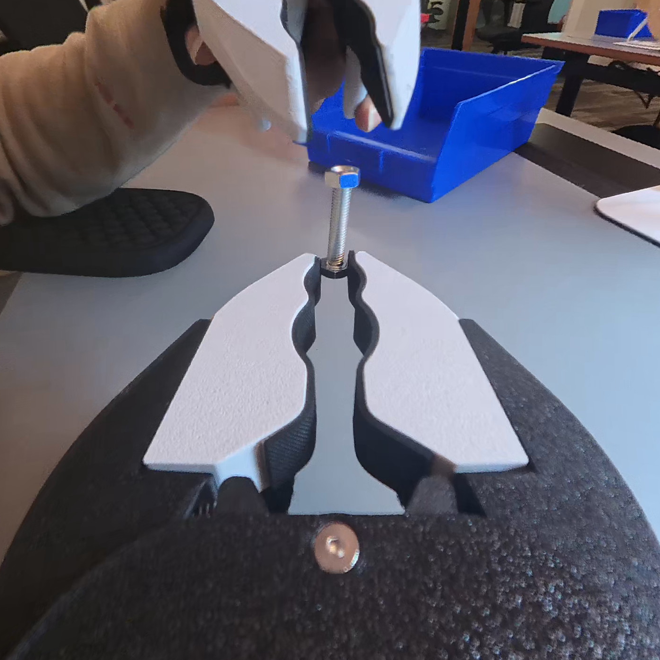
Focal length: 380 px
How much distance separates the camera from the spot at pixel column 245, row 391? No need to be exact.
8 centimetres
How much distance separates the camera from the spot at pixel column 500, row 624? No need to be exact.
5 centimetres
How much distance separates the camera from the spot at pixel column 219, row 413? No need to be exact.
7 centimetres
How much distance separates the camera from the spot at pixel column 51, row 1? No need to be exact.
89 centimetres
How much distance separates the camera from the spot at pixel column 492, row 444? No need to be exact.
7 centimetres
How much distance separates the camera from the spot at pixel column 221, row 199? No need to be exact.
40 centimetres
